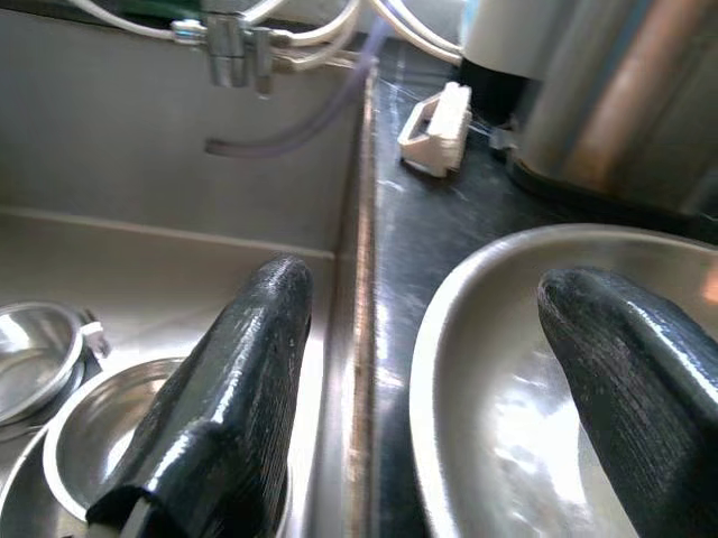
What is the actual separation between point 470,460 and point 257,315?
0.080m

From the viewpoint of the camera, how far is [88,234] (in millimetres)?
506

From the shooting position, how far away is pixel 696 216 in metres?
0.251

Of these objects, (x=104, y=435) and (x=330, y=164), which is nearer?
(x=104, y=435)

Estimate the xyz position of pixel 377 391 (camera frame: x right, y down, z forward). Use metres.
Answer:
(0.005, 0.040, 0.140)

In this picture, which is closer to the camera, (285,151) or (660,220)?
(660,220)

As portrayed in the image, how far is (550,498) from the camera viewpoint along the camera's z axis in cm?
12.0

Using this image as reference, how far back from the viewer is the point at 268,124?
1.412 ft

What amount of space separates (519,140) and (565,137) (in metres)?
0.029

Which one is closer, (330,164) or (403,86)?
(403,86)

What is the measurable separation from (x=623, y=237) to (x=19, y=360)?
1.486ft

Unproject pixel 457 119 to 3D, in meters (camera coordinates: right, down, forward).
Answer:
(0.055, -0.083, 0.256)

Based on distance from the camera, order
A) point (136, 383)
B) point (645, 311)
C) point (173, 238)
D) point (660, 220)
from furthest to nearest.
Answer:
1. point (173, 238)
2. point (136, 383)
3. point (660, 220)
4. point (645, 311)

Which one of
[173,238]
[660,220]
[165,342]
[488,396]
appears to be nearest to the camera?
[488,396]

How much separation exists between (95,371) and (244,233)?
21.4 cm

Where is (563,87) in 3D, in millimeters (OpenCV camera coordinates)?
(107, -92, 234)

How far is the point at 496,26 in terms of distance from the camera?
0.995 feet

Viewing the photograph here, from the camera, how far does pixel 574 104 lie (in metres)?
0.231

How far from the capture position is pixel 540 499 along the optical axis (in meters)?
0.119

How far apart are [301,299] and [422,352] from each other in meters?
0.047

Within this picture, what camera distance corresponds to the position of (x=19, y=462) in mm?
320

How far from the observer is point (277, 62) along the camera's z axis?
288 millimetres

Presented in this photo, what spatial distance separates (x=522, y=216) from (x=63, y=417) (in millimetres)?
342
